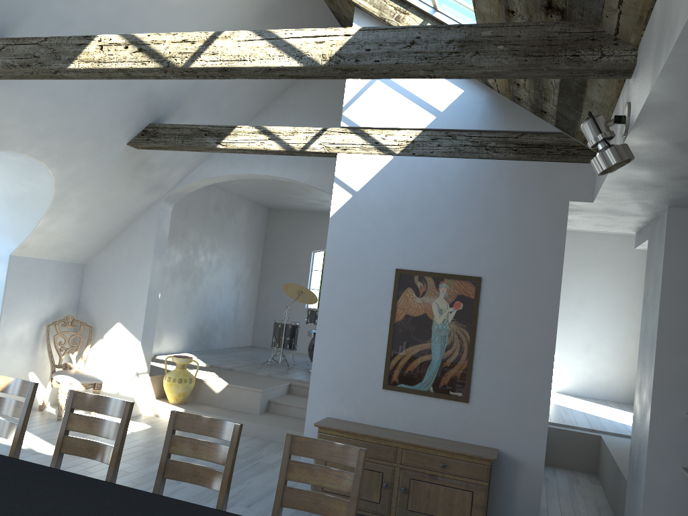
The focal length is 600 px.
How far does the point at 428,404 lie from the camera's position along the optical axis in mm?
5018

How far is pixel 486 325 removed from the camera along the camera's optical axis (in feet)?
16.2

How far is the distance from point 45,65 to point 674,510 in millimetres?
5512

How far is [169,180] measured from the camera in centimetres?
729

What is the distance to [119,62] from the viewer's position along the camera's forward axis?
389cm

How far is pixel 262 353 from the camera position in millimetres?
11476

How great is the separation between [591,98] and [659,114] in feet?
4.23

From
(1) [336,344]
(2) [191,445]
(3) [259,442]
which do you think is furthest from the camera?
(3) [259,442]

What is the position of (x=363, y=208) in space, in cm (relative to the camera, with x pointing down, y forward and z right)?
(-44, 536, 17)

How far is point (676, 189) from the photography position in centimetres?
402

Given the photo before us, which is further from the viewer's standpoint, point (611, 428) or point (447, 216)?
point (611, 428)

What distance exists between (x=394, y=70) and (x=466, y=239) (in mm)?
2052

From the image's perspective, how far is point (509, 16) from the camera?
3.57m

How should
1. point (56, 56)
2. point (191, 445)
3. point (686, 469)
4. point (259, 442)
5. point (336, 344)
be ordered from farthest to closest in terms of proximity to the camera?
point (259, 442) > point (336, 344) > point (686, 469) > point (56, 56) > point (191, 445)

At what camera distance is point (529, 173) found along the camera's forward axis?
16.2ft

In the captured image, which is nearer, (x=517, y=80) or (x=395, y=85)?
(x=517, y=80)

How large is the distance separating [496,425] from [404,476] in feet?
2.82

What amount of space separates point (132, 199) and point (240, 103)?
1.78 m

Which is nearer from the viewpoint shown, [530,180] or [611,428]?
[530,180]

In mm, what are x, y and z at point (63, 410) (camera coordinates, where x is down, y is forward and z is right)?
(1867, 7278, -3426)

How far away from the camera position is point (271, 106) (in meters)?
7.17

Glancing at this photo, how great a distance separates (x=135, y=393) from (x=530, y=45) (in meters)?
6.24

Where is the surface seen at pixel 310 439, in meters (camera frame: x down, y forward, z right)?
(1.00, 3.29, -0.18)
